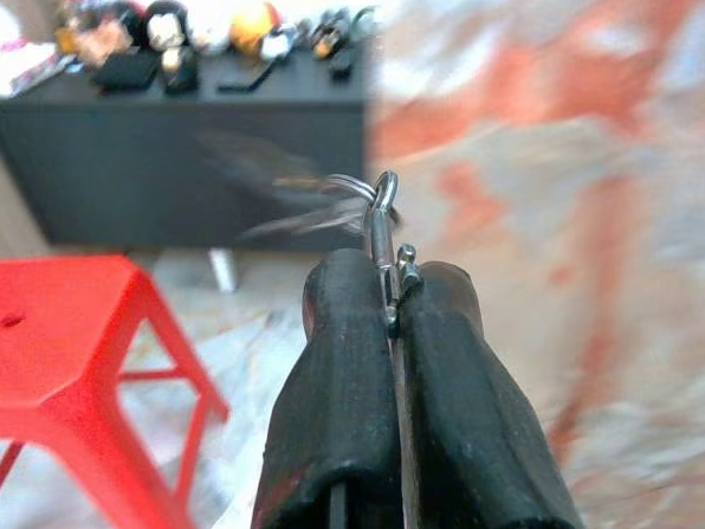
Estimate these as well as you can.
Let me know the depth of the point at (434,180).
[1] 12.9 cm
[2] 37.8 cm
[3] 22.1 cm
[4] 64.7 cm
3
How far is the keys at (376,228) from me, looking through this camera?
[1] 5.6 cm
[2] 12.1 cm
2
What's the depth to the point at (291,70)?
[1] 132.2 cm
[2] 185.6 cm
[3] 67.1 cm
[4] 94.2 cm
4
